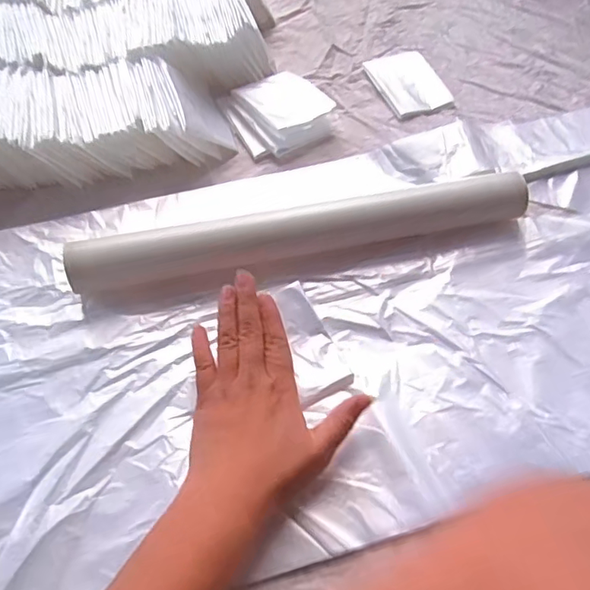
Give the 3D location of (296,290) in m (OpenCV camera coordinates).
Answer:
(0.001, -0.004, 0.405)

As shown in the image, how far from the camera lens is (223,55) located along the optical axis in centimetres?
50.6

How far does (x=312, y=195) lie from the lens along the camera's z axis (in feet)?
1.518

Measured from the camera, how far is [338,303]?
412mm

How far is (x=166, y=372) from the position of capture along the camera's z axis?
0.383 meters

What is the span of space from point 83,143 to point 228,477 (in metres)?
0.300

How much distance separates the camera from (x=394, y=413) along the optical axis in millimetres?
371

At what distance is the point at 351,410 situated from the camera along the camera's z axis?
34.2 cm

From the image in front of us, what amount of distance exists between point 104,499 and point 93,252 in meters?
0.174

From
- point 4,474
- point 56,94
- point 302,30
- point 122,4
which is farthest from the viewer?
point 302,30

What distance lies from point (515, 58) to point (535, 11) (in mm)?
89

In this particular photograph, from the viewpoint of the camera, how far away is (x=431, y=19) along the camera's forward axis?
595mm

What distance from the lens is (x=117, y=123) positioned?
446mm

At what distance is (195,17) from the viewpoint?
50.6cm

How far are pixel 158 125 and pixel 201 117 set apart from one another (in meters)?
0.046

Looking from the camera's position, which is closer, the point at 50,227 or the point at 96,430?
the point at 96,430

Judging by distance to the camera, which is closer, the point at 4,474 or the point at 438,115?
the point at 4,474

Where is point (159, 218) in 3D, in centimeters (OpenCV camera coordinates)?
(-11.3, -6.4, 44.5)

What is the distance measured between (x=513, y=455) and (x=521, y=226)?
19.2 cm

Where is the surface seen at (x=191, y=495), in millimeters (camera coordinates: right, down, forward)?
(-58, 113, 300)

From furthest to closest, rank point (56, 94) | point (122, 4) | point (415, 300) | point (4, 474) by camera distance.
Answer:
point (122, 4) > point (56, 94) > point (415, 300) > point (4, 474)

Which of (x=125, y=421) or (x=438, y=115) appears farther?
(x=438, y=115)

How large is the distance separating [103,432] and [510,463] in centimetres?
27.2
